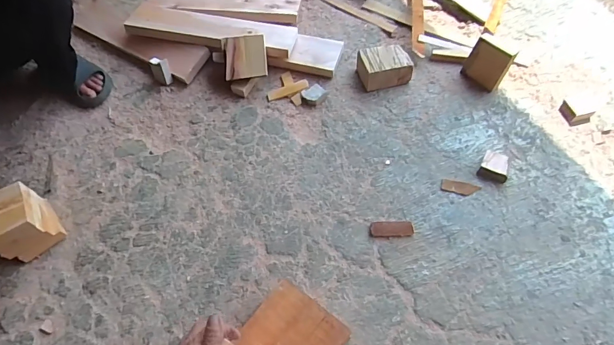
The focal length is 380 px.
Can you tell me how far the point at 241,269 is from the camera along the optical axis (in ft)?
2.517

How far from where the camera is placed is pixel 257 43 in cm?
98.0

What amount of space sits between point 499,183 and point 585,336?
32.3 cm

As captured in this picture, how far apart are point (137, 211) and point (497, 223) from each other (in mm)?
787

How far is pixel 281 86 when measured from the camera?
1.020m

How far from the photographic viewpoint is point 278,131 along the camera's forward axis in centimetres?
95.5

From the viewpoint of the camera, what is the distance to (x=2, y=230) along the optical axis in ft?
2.252

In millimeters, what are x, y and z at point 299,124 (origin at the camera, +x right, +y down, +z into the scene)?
(-24, -121, 969)

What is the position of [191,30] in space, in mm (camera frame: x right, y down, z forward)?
(-326, -394, 1057)

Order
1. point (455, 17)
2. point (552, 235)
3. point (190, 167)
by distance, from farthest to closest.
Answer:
point (455, 17)
point (190, 167)
point (552, 235)

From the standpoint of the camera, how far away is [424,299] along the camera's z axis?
727 mm

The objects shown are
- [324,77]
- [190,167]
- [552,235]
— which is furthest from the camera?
[324,77]

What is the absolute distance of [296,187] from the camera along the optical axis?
0.866m

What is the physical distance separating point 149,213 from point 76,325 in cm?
26.6

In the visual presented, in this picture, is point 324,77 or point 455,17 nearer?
point 324,77

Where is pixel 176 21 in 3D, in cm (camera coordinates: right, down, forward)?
(-37.3, -42.5, 106.6)

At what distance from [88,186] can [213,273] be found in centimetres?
39.2

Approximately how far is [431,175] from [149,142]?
694 mm

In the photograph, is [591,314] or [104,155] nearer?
[591,314]

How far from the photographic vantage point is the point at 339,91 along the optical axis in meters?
1.021

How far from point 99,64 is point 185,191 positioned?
0.533m

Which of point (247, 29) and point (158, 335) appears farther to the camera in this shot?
point (247, 29)

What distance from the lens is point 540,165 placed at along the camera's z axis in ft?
2.878
